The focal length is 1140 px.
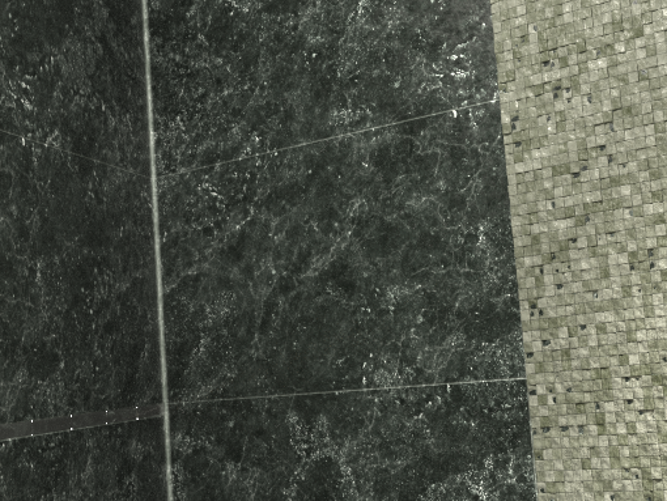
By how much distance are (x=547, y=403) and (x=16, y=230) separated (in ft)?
3.49

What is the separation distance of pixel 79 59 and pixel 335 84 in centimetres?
56

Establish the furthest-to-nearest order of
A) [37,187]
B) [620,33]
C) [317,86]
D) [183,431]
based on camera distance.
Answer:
[183,431]
[317,86]
[37,187]
[620,33]

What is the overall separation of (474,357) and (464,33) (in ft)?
2.14

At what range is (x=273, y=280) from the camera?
8.65ft

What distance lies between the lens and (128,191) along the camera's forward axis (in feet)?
9.15

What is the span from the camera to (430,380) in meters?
2.33

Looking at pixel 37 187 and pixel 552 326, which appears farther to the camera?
pixel 37 187

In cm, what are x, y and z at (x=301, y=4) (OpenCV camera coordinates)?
(-7, -55, 260)

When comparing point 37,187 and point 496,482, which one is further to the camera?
point 37,187

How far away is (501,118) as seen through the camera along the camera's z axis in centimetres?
222

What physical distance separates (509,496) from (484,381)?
0.74 feet

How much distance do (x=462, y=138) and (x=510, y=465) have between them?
2.15 feet

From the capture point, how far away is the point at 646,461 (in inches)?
78.5

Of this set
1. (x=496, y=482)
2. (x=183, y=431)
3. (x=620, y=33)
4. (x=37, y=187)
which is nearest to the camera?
(x=620, y=33)

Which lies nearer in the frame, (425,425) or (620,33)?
(620,33)

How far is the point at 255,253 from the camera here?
2678 mm

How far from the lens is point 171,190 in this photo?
9.44 feet

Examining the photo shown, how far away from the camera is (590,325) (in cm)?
208

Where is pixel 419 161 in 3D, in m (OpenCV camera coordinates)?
(0.18, -0.18, 2.37)

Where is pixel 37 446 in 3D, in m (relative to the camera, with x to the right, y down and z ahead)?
(-0.55, 0.37, 2.31)

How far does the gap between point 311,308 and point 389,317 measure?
0.22 m

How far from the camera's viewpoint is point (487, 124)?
2.25 m
